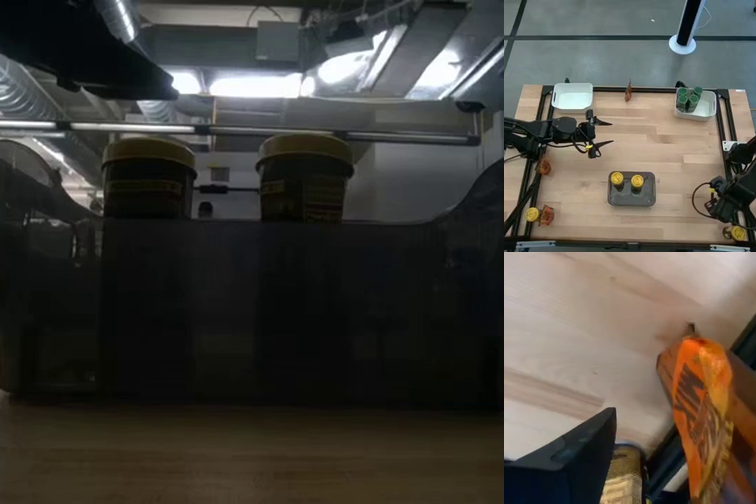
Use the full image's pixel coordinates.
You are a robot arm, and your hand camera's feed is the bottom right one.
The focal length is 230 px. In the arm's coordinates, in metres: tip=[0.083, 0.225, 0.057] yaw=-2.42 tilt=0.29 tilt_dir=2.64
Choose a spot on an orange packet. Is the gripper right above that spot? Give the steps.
Orange packet: at (711, 413)
Going straight down, the gripper lands at: (660, 355)
Offset right in the image ≈ 0.014 m
Offset up in the image ≈ 0.009 m (as if seen from straight overhead; perspective puts the point's pixel below the landing spot)
Image right, in the arm's axes = (cos(yaw), sin(yaw)) = (cos(-2.42), sin(-2.42)) = (-0.751, -0.661)
Image up, in the arm's axes = (-sin(yaw), cos(yaw)) = (0.661, -0.751)
Move = offset right × image right + offset up × image up = 0.014 × (-0.751, -0.661) + 0.009 × (0.661, -0.751) = (-0.005, -0.016) m
New position = tip + move = (0.083, 0.225) + (-0.005, -0.016) = (0.078, 0.209) m
Length of the move = √((-0.005)² + (-0.016)²) = 0.017 m
Lined up (within 0.02 m)? 0.017 < 0.02, so yes
